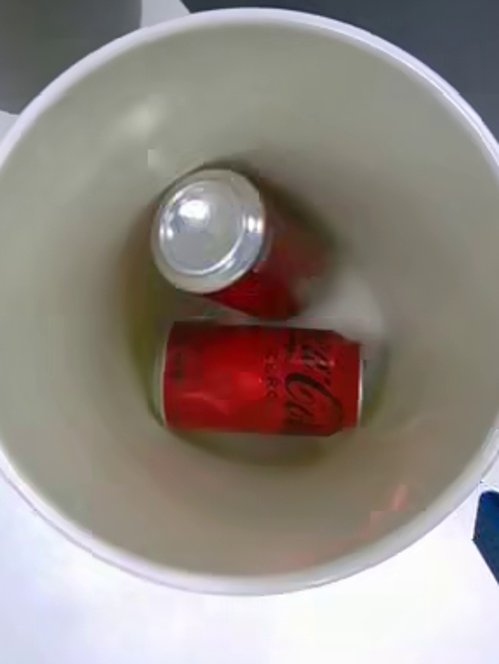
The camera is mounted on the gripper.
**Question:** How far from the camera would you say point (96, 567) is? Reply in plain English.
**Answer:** Point (96, 567) sits about 460 mm away.

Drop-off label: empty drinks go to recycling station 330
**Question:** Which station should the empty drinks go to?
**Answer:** Recycling station 330

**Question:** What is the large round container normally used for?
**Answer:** It is normally used for holding trash or recyclables.

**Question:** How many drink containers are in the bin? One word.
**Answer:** Two

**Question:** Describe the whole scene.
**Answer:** The view looks down into a round, pale bin standing on a white surface. Red soda cans lie at the bottom, one on its side and another tilted with its silver end facing up. Dark areas are visible in the background at the top.

